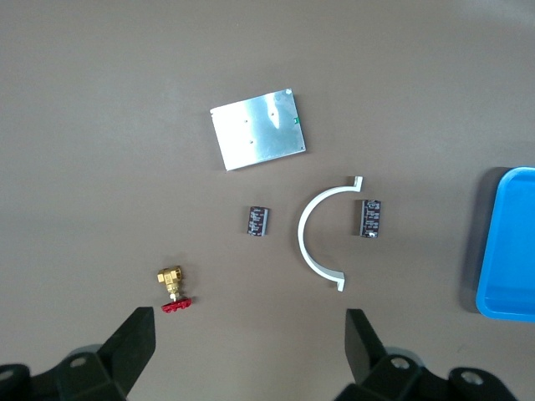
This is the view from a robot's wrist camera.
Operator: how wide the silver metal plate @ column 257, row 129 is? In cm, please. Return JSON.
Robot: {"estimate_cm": 12.9}
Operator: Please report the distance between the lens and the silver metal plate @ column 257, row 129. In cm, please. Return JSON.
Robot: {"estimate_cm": 50.5}
